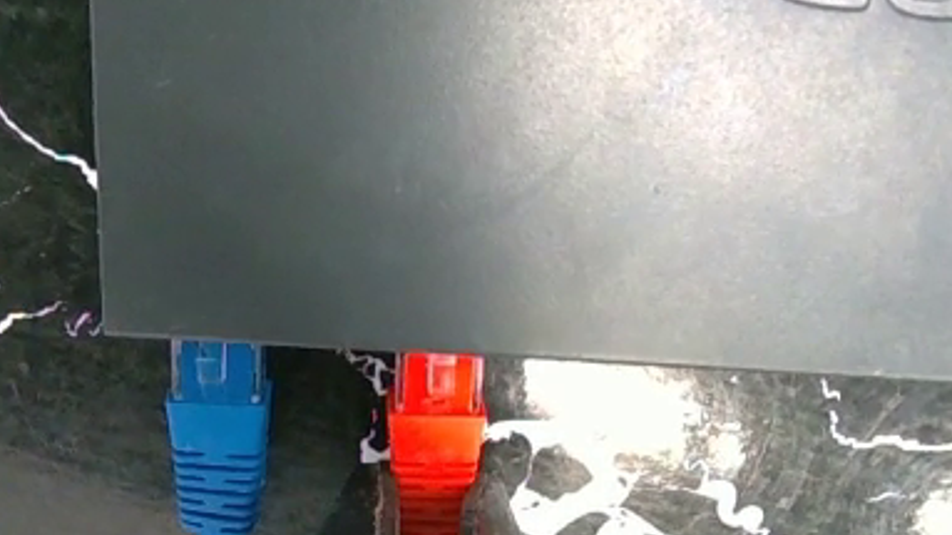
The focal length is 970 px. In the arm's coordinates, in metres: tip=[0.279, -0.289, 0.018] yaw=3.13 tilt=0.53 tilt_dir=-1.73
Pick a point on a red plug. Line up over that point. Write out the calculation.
Red plug: at (436, 401)
Where the gripper would land: (436, 498)
Error right in the picture ≈ 0.000 m
Error up in the picture ≈ 0.020 m
Picture right, in the arm's axes = (cos(yaw), sin(yaw)) = (cos(3.13), sin(3.13)) = (-1.000, 0.012)
Picture up, in the arm's axes = (-sin(yaw), cos(yaw)) = (-0.012, -1.000)
Move = error right * picture right + error up * picture up = 0.000 * (-1.000, 0.012) + 0.020 * (-0.012, -1.000) = (0.000, -0.020) m
New position = tip + move = (0.279, -0.289) + (0.000, -0.020) = (0.279, -0.309) m
Length of the move = sqrt(0.000^2 + (-0.020)^2) = 0.02000 m
Lined up already (within 0.02 m)? 0.02000 >= 0.02, so no
